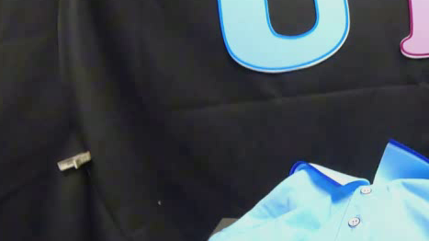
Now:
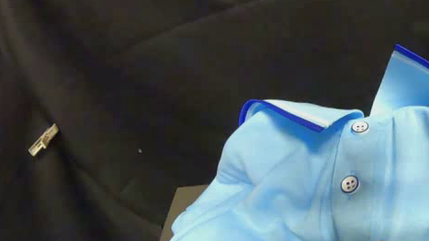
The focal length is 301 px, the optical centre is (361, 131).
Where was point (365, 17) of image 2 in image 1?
[382, 122]
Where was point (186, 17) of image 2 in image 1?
[235, 98]
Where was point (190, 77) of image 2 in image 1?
[225, 150]
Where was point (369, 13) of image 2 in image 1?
[386, 119]
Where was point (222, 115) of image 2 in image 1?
[245, 189]
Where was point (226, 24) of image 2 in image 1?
[267, 111]
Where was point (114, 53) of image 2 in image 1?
[162, 111]
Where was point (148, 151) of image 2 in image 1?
[166, 206]
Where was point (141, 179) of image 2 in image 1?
[151, 229]
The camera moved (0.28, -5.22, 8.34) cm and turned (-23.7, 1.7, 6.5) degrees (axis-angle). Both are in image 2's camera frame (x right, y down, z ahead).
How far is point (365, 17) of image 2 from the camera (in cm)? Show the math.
In image 1: (382, 122)
Lens distortion: too large to triangulate
Depth ≈ 54.5 cm
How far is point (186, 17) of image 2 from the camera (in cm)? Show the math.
In image 1: (235, 98)
Lens distortion: too large to triangulate
Depth ≈ 44.5 cm
